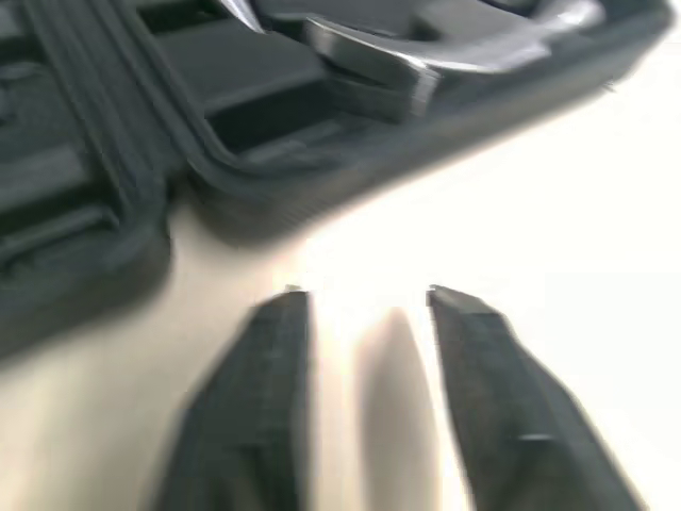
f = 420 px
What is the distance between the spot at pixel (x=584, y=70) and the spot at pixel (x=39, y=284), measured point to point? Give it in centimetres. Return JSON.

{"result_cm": 16.6}

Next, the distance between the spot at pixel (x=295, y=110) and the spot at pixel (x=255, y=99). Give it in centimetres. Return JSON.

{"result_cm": 1.2}

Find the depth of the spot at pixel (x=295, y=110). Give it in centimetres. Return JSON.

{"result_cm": 11.9}

